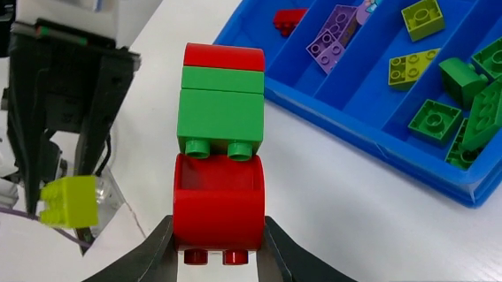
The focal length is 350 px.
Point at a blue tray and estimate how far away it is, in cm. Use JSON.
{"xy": [351, 102], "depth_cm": 39.5}
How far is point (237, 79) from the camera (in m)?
0.13
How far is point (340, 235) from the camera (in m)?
0.35
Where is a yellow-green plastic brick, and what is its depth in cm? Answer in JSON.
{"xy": [70, 196], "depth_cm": 20.9}
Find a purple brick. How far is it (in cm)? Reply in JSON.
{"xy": [323, 41], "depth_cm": 40.7}
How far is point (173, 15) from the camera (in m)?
0.72
